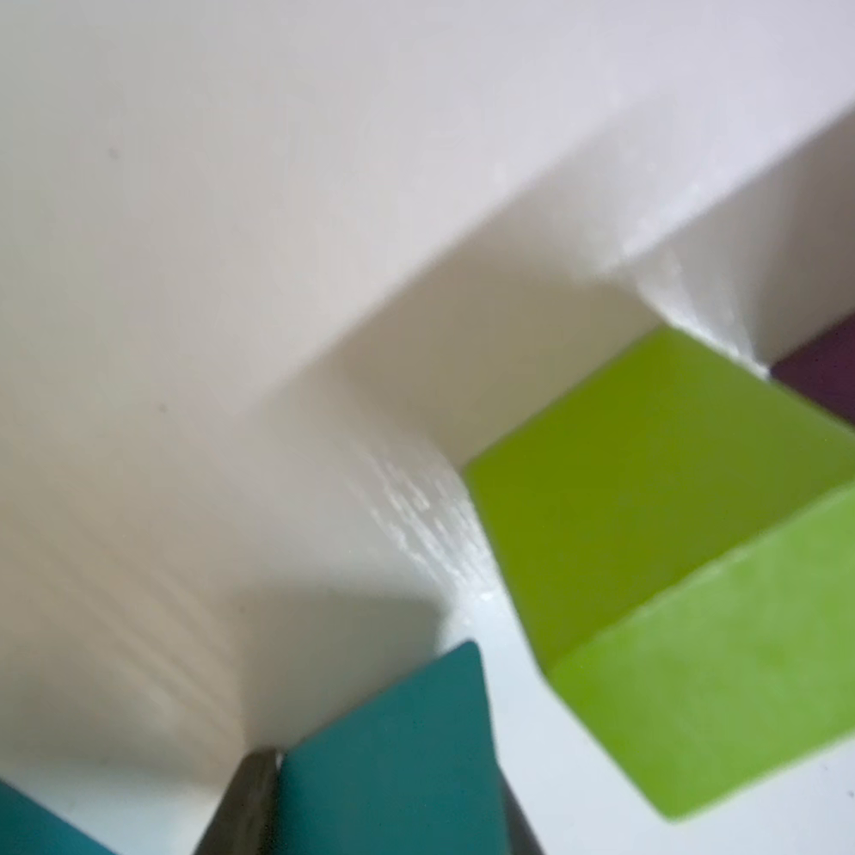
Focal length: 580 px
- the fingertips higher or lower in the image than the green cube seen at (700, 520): lower
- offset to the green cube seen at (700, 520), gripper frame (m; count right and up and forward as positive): [0.027, 0.062, -0.023]
